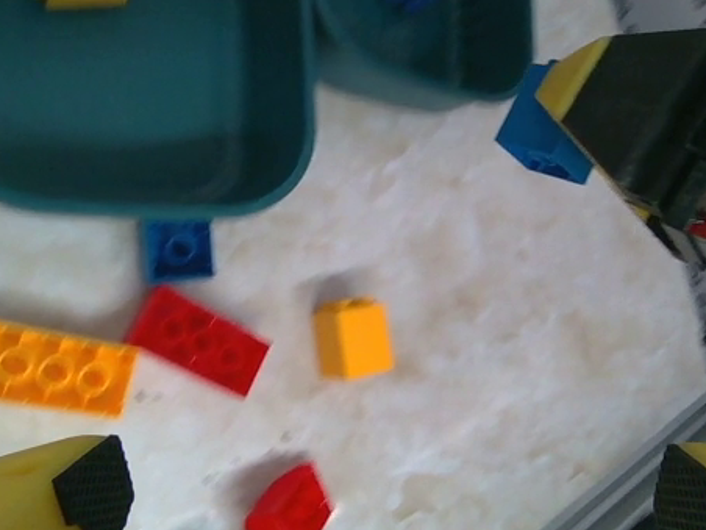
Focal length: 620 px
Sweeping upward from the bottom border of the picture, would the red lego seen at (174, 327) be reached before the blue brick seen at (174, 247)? Yes.
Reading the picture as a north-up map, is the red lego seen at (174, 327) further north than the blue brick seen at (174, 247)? No.
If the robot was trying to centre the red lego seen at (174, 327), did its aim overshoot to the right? Yes.
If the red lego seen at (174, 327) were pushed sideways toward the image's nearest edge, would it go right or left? Left.
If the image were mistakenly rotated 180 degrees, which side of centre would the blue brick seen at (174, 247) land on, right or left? Right.
